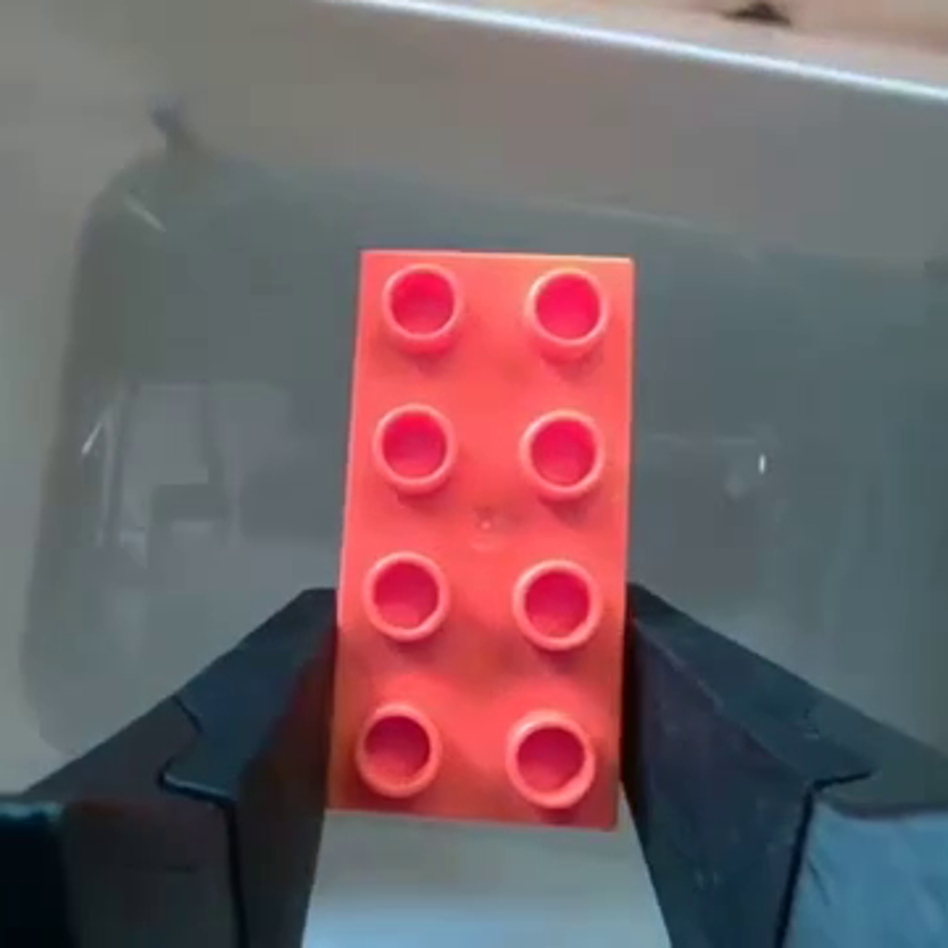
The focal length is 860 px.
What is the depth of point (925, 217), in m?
0.139
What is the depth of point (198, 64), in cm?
12.8
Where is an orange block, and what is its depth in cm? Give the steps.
Position in the image: (485, 541)
Edges: (471, 818), (499, 253)
Span in the image = √((499 − 471)² + (818 − 253)²) = 566 px
Actual span ≈ 6.3 cm
Distance = focal length × actual span ÷ span in the image = 860 × 6.3 ÷ 566 = 9.6 cm
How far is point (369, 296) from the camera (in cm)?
9.9
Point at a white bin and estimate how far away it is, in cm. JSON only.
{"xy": [127, 167], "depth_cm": 16.1}
